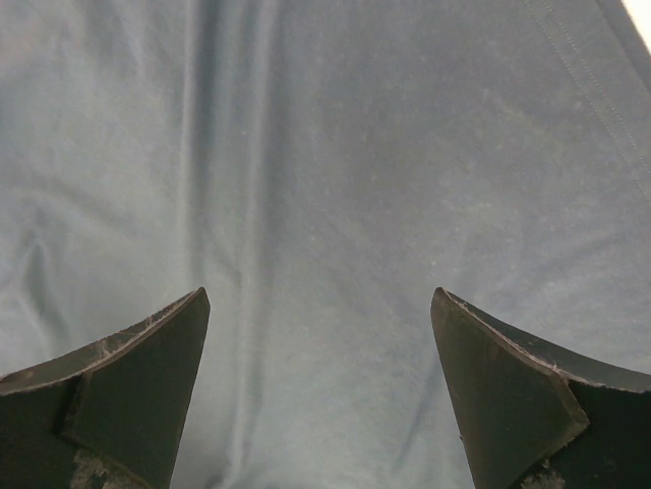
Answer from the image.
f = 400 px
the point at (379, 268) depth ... 24.7 cm
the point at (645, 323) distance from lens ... 22.4 cm
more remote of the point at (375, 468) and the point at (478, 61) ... the point at (375, 468)
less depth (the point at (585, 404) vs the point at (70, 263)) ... the point at (585, 404)
